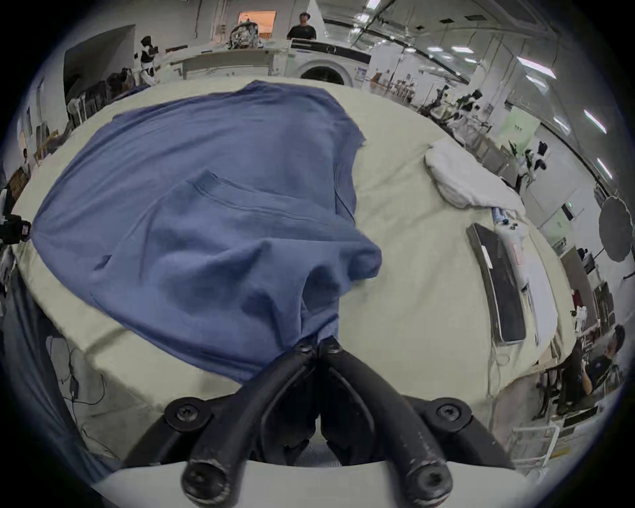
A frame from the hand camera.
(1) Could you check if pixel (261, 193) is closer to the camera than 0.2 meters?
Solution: Yep.
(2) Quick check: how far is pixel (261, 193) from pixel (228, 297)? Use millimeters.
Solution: 90 millimeters.
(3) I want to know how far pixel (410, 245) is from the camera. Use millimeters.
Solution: 162 millimeters.
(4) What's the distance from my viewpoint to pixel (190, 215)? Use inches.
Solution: 5.4 inches.
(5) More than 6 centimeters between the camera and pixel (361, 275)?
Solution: Yep.
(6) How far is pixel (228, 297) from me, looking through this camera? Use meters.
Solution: 0.115 meters.
